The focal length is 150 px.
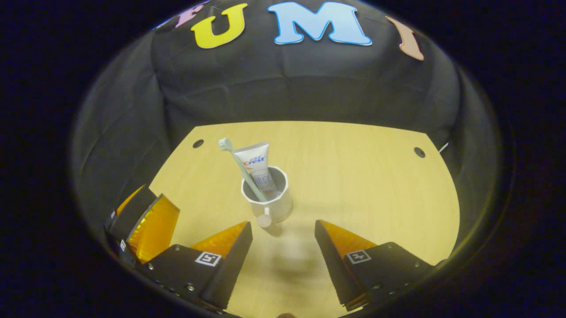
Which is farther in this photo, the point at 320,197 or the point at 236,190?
the point at 236,190

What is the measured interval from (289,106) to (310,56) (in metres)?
0.24

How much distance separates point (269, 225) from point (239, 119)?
56.5cm

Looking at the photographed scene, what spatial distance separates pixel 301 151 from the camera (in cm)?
39.8

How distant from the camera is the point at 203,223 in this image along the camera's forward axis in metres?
0.28

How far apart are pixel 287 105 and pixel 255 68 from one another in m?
0.21

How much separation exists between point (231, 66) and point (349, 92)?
0.45 metres

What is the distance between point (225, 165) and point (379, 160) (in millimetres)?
451

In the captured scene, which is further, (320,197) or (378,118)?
(378,118)

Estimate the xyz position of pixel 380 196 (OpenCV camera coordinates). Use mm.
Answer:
(229, 90, 271)

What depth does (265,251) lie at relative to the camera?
0.23 metres

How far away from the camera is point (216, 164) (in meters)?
0.41

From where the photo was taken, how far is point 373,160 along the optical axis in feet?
1.11

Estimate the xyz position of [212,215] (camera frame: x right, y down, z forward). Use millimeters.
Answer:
(-179, 149, 298)

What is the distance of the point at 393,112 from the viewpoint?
0.40 metres

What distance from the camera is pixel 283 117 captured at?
55.6cm

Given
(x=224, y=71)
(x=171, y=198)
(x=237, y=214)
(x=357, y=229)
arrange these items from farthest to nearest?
(x=224, y=71), (x=171, y=198), (x=237, y=214), (x=357, y=229)

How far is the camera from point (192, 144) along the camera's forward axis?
506 mm

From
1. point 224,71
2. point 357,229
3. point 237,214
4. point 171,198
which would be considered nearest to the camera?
point 357,229

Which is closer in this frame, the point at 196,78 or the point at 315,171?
the point at 315,171

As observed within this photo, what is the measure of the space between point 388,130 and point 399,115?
112 mm

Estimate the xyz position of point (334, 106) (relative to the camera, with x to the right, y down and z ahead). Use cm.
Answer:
(18.7, -23.6, 46.6)

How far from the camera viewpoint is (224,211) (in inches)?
11.96
